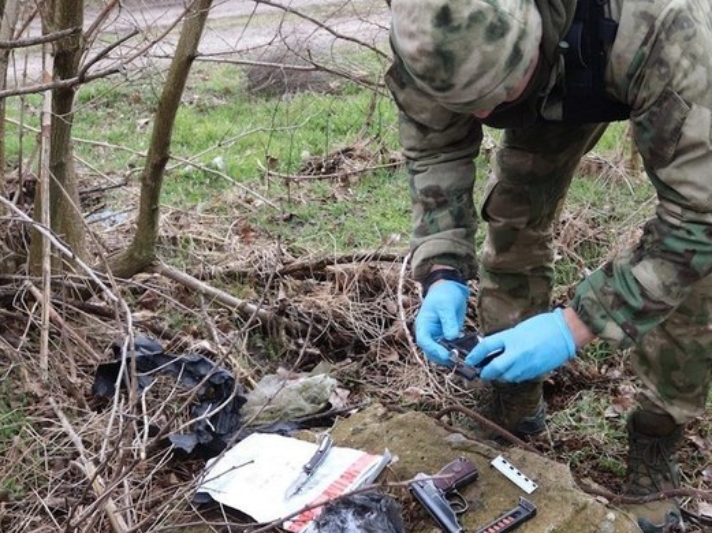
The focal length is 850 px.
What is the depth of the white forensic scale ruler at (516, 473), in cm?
240.8
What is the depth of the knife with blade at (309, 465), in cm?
241.6
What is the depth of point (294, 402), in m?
2.890
